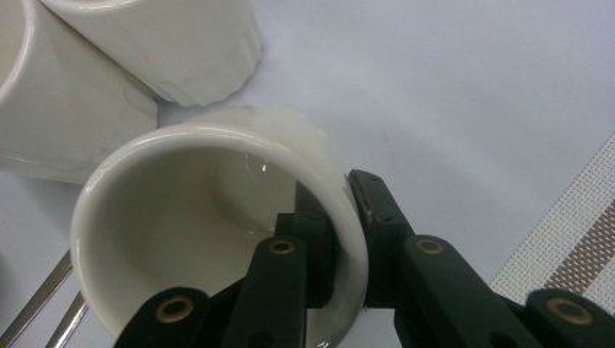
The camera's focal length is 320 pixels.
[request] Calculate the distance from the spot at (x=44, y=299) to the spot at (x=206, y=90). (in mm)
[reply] 124 mm.
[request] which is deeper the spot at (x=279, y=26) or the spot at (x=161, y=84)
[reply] The spot at (x=279, y=26).
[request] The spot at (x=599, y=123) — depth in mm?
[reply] 129 mm.
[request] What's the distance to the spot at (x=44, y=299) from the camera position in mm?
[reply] 146 mm.
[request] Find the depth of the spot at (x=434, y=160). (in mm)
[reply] 136 mm.
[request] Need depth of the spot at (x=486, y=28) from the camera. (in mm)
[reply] 146 mm.
